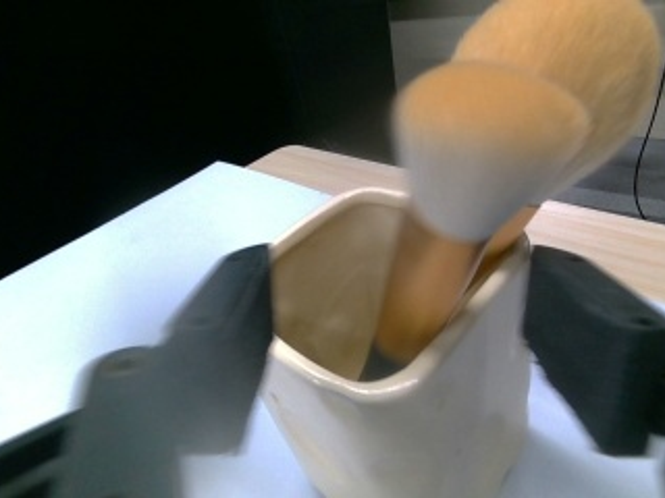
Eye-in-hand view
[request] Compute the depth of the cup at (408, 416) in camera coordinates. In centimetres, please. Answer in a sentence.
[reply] The cup at (408, 416) is at a depth of 10.6 centimetres.
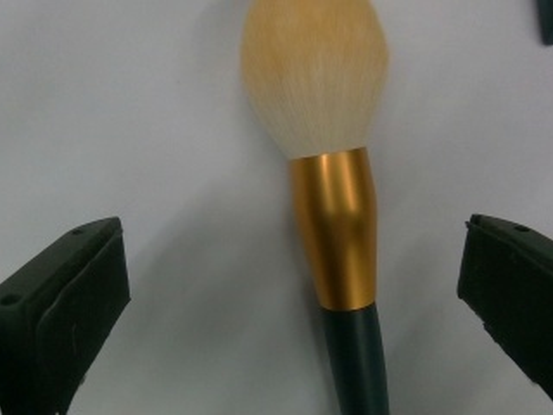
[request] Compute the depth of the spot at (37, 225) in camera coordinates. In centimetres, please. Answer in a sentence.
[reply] The spot at (37, 225) is at a depth of 12.2 centimetres.
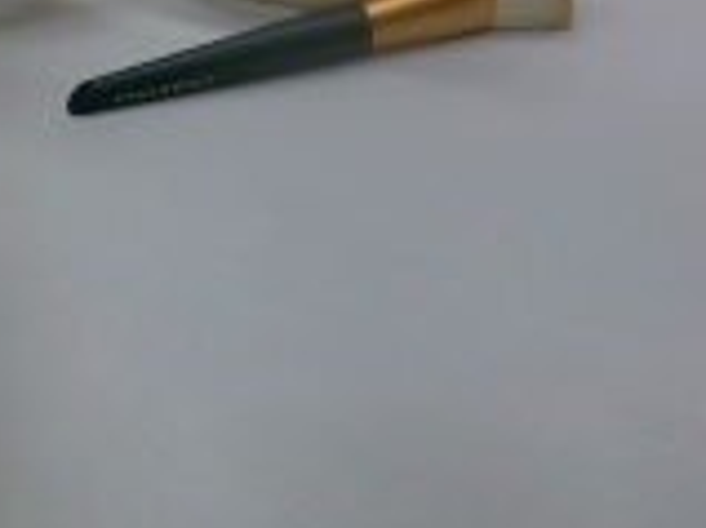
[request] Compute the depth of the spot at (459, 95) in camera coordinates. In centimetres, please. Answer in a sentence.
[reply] The spot at (459, 95) is at a depth of 29.5 centimetres.
